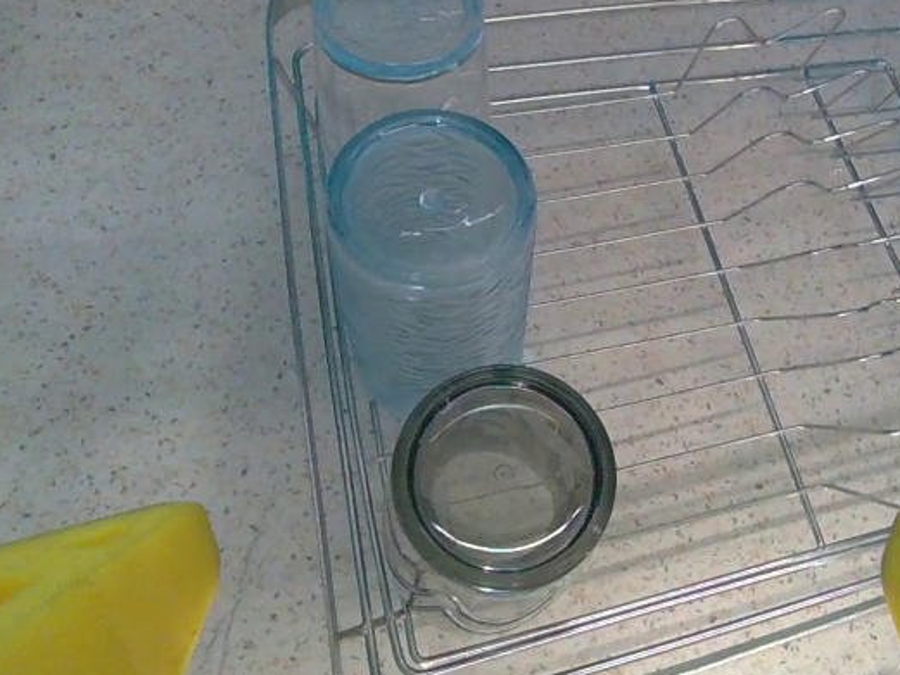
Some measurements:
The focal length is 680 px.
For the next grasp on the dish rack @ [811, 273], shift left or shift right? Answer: Right
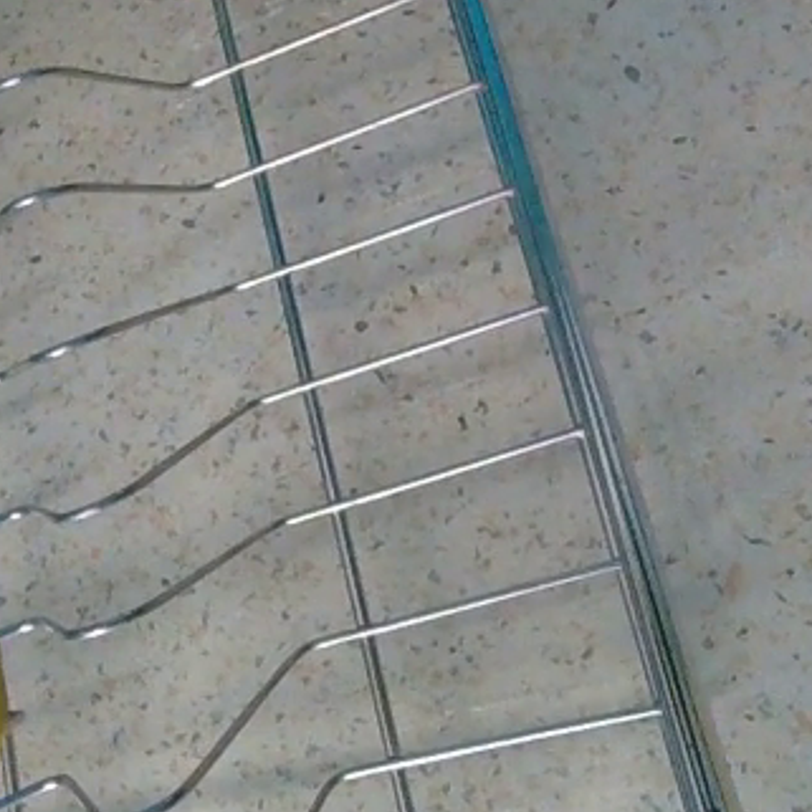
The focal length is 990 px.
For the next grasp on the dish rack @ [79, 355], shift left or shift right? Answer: Left
